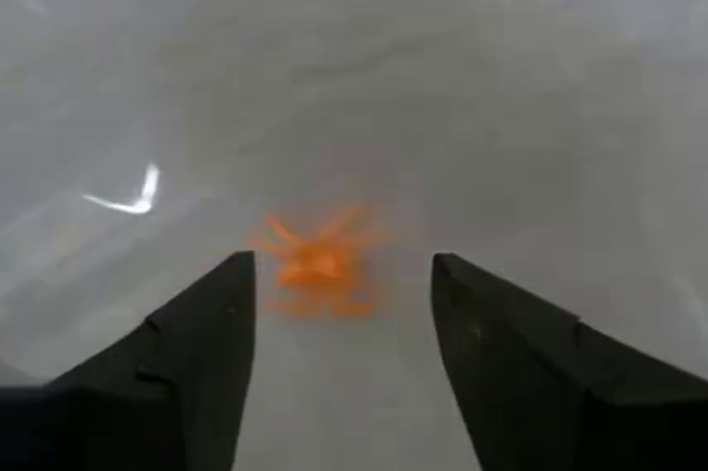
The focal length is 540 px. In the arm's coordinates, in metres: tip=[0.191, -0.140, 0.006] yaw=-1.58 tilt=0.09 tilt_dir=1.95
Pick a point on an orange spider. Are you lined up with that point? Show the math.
Orange spider: at (317, 264)
Going straight down, the gripper lands at: (346, 241)
Gap right in the image ≈ -0.007 m
Gap up in the image ≈ -0.006 m
Image right, in the arm's axes = (cos(yaw), sin(yaw)) = (cos(-1.58), sin(-1.58)) = (-0.009, -1.000)
Image up, in the arm's axes = (-sin(yaw), cos(yaw)) = (1.000, -0.009)
Move = gap right × image right + gap up × image up = -0.007 × (-0.009, -1.000) + (-0.006) × (1.000, -0.009) = (-0.006, 0.007) m
New position = tip + move = (0.191, -0.140) + (-0.006, 0.007) = (0.185, -0.133) m
Distance to move = √((-0.006)² + 0.007²) = 0.009 m
Lined up (within 0.02 m)? 0.009 < 0.02, so yes
